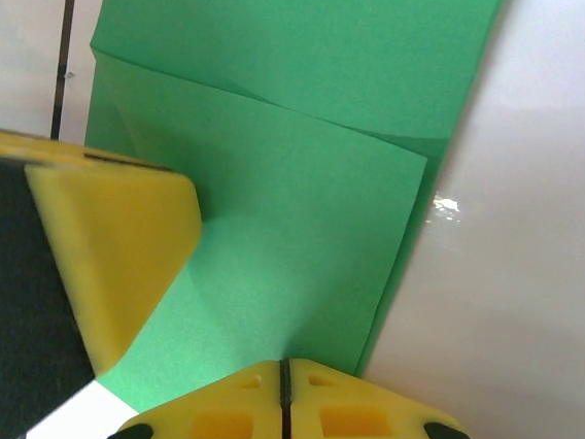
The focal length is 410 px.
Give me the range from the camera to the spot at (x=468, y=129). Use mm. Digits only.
71
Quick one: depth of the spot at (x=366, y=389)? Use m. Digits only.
0.073
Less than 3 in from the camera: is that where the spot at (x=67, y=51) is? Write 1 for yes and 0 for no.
0
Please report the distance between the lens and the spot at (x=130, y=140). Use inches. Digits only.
4.1
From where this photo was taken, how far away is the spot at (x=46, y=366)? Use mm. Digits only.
58
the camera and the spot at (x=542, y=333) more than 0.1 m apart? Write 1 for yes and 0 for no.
0
